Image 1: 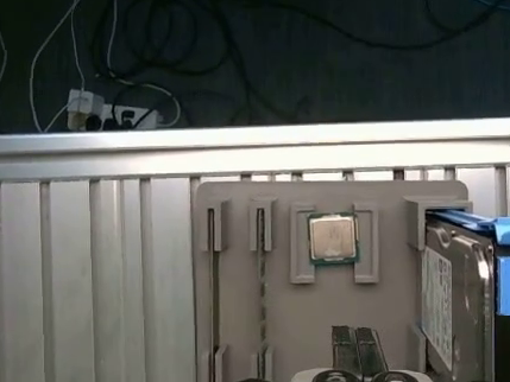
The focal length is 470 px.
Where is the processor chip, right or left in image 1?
right

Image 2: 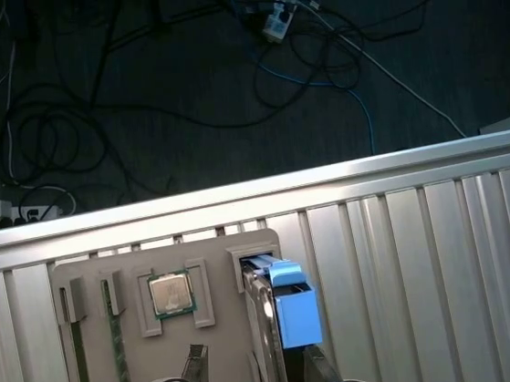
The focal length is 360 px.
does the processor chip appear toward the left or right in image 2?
left

